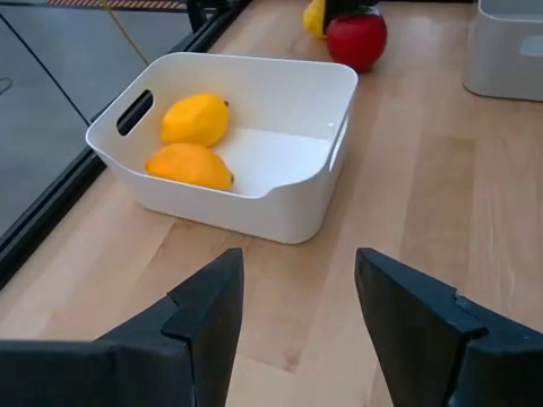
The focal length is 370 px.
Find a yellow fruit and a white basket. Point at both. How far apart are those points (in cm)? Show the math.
Yellow fruit: at (196, 119), depth ≈ 34.0 cm
White basket: at (292, 147), depth ≈ 35.8 cm
Gap across the image ≈ 9.3 cm
Depth gap = 35.8 − 34.0 = 1.8 cm
Total distance = √(gap across the image² + depth gap²) = √(9.3² + 1.8²) = 9.5 cm
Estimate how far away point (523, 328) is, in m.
0.061
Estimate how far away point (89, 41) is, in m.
2.526
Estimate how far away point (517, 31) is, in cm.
31.4
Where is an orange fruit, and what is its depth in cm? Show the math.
Pixel: (190, 166)
Opposite edges: (152, 156), (229, 171)
Apparent size = √((229 − 152)² + (171 − 156)²) = 78 px
Physical size ≈ 6.5 cm
Depth = focal length × physical size ÷ apparent size = 370 × 6.5 ÷ 78 = 30.8 cm
